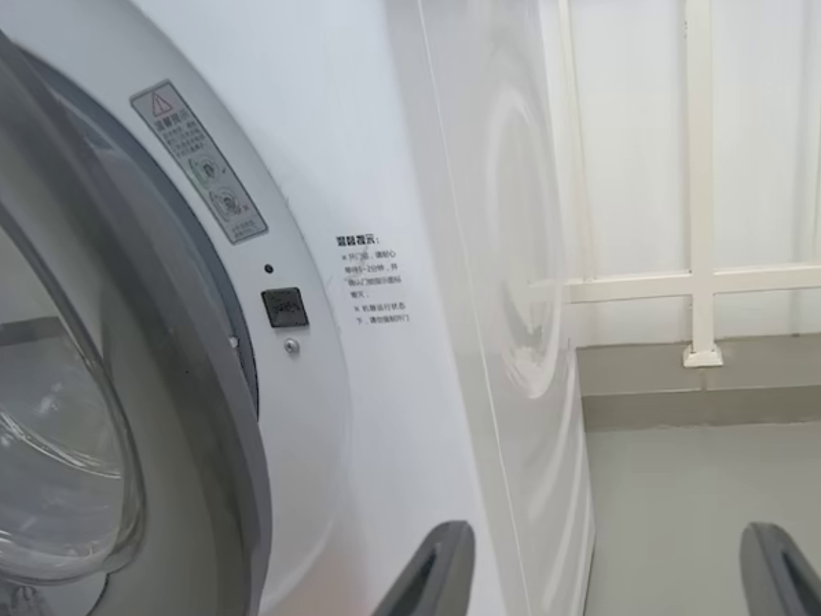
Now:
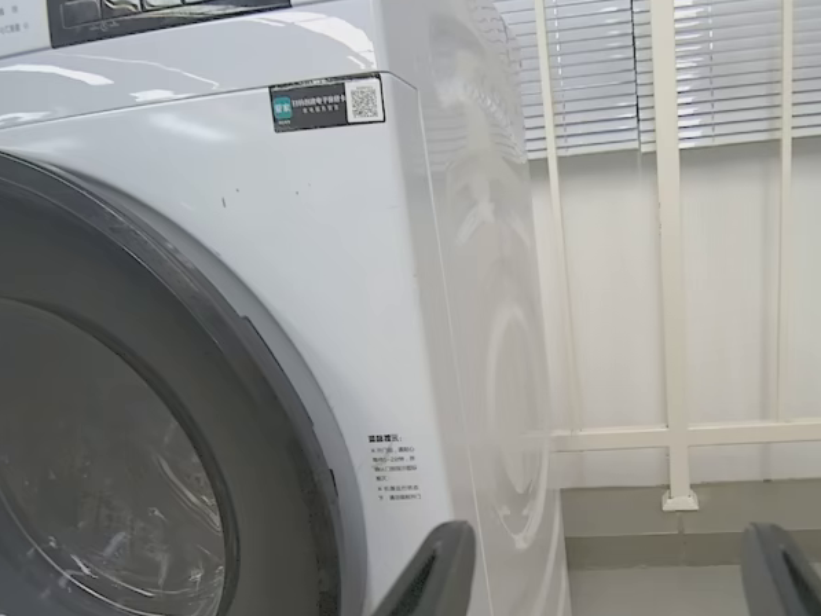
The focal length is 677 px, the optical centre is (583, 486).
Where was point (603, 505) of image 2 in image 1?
[620, 362]
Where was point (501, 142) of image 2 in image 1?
out of view
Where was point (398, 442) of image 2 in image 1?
[374, 244]
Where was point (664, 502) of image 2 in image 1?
[686, 358]
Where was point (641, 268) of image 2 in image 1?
[661, 84]
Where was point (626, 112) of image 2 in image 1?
out of view
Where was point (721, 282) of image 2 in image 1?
[753, 100]
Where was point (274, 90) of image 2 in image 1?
out of view
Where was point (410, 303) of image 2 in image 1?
[378, 41]
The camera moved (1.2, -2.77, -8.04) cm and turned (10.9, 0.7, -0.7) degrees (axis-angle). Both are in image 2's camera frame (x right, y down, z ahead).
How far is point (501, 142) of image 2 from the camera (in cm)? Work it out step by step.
In image 1: out of view, so can't triangulate
Depth ≈ 61.6 cm
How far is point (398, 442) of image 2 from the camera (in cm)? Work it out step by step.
In image 1: (374, 244)
Lens distortion: small
Without the rotation = (374, 244) rotated by (-10.9, -0.7, 0.7) degrees = (377, 379)
Parallax in y = 379 - 442 = -63 px
Pixels from centre = 379 - 486 = -107 px
Depth = (focal length · move down - pixels from centre · move ahead) / parallax = (677 · (-2.77) - (-107) · (-8.04)) / (-63) = (-1875.29 - 860.28) / (-63) = -2735.57 / (-63) = 43.4 cm
